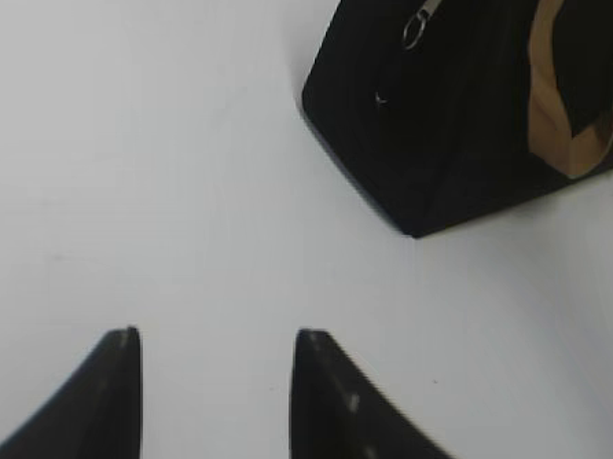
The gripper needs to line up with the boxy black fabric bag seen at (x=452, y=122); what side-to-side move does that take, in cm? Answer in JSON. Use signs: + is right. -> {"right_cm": 11.3}
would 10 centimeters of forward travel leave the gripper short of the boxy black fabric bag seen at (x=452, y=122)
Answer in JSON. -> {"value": true}
